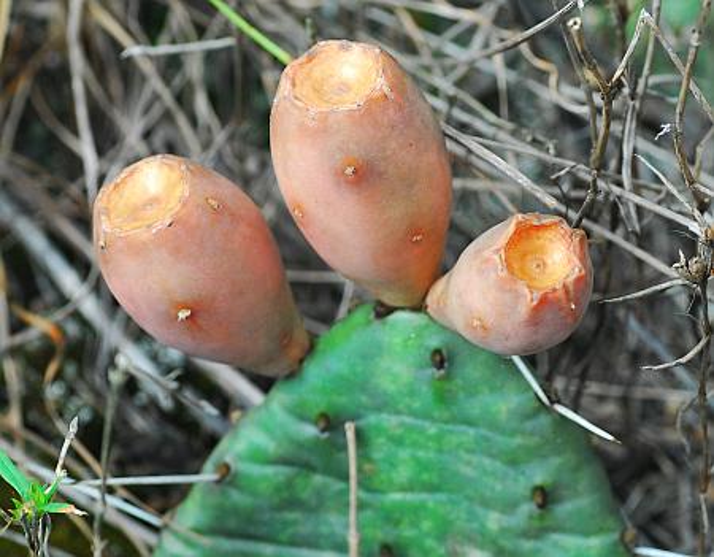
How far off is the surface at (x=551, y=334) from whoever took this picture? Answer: The depth is 29.9 cm.
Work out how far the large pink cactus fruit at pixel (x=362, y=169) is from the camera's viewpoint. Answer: About 30.0 cm.
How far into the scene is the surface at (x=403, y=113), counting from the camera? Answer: The surface at (x=403, y=113) sits about 30.1 cm away.
